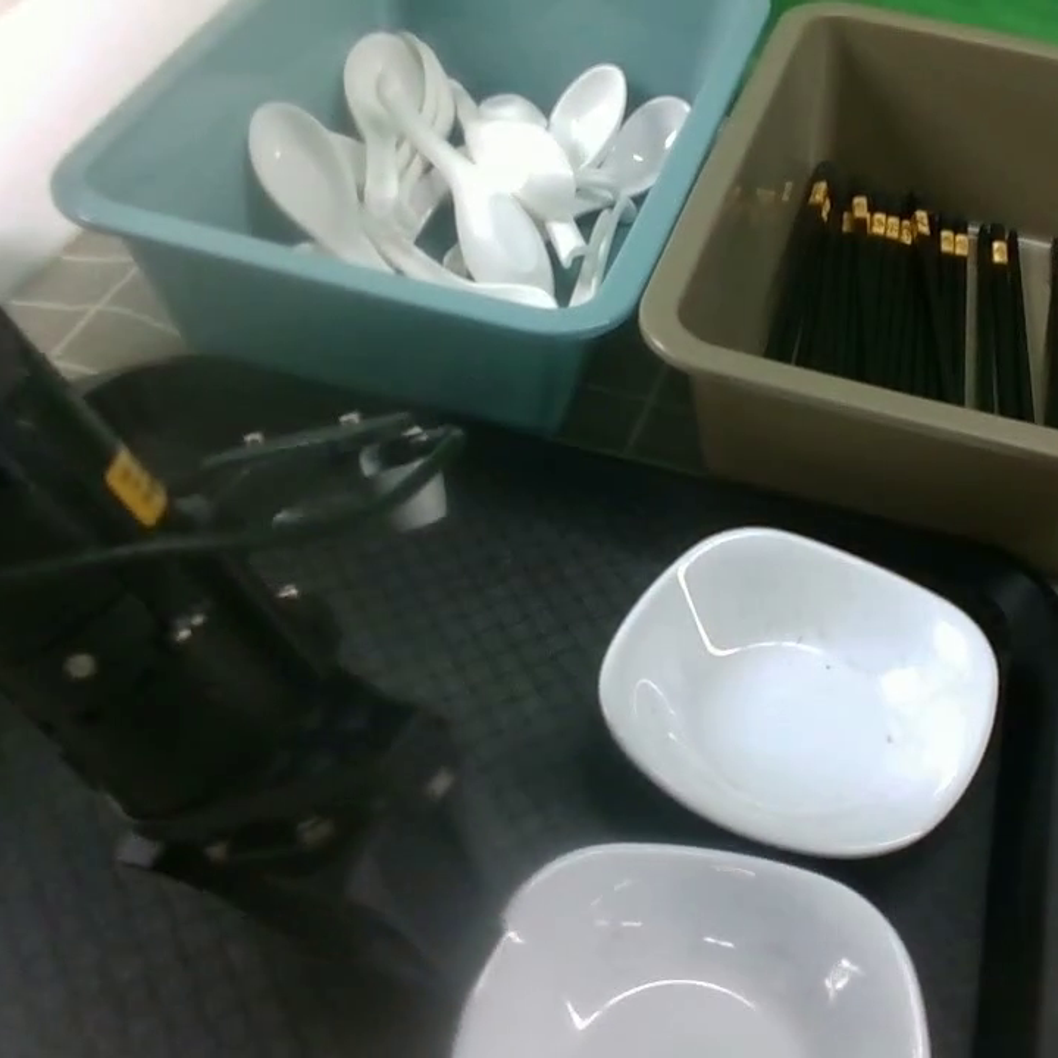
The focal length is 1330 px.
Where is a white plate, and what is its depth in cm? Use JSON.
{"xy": [797, 678], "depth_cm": 47.4}
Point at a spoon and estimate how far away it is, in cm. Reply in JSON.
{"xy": [301, 171], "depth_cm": 60.9}
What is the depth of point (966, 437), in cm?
44.7
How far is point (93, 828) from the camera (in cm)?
42.0
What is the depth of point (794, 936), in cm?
39.4
